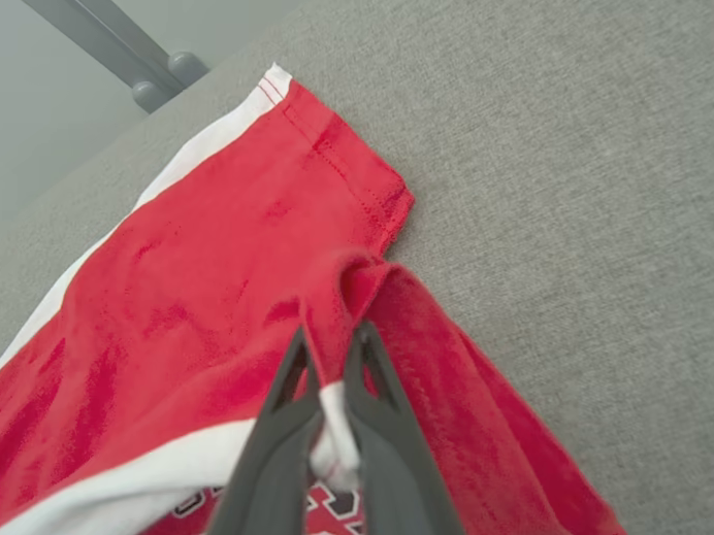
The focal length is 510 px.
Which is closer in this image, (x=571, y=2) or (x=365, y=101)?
(x=571, y=2)

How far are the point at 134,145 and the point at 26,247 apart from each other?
11.8 cm

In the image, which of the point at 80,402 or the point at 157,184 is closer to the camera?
the point at 80,402

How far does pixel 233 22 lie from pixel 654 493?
66.7cm

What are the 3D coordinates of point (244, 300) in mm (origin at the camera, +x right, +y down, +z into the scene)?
(-48, 14, 212)

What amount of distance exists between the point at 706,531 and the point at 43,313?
31.4 cm

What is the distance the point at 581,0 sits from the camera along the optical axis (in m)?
0.21

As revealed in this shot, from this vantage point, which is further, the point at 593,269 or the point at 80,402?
the point at 80,402

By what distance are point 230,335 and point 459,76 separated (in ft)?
0.48

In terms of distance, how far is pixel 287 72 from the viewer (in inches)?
11.45

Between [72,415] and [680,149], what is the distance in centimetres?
26.4

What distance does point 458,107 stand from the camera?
0.22 m

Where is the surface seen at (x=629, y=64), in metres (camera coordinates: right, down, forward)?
(0.097, -0.072, 0.192)

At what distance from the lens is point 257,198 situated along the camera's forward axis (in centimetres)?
23.4

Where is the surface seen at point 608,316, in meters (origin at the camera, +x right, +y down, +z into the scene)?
(0.076, 0.015, 0.159)

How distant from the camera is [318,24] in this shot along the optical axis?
302 millimetres

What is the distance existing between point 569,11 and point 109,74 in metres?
0.62

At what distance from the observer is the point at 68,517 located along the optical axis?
101mm

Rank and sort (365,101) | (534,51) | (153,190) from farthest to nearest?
(153,190) → (365,101) → (534,51)

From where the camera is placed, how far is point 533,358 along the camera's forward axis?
0.16 metres

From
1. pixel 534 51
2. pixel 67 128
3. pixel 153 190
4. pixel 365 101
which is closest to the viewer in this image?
pixel 534 51

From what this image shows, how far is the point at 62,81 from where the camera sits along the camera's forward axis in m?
0.65

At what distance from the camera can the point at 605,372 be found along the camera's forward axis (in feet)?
0.50
